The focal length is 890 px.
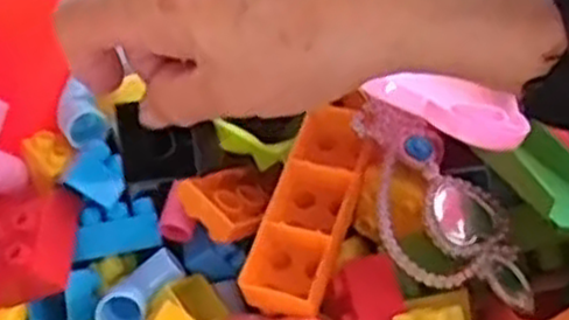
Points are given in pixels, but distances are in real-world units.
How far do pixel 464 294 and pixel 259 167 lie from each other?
0.112m

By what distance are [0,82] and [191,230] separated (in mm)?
103

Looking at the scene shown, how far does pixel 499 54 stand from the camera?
253 millimetres

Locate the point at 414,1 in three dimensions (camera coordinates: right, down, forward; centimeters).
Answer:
(3.7, -4.5, 25.6)

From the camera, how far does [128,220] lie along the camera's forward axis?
0.389 metres

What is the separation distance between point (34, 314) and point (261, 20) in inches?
7.14

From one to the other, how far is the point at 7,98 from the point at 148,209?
77 millimetres

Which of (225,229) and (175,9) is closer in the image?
(175,9)

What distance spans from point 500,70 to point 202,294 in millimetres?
177

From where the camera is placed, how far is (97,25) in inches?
11.43

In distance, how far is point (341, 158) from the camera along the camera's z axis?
0.383 m

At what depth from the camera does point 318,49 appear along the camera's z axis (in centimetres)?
26.4

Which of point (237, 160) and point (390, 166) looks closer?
point (390, 166)

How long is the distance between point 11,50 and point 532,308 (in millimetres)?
238

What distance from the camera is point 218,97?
0.286 m

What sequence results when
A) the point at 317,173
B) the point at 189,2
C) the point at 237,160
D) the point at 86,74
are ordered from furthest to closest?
the point at 237,160
the point at 317,173
the point at 86,74
the point at 189,2

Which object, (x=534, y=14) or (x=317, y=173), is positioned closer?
(x=534, y=14)

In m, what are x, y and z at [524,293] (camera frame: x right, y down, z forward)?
(0.091, 0.051, 0.332)

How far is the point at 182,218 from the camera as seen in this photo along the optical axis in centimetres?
37.9

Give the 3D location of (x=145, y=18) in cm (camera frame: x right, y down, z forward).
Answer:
(-4.3, -4.4, 27.7)

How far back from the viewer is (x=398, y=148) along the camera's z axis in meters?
0.354

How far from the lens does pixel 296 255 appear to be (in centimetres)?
35.5

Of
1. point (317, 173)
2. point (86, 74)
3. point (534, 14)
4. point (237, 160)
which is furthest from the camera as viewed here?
point (237, 160)
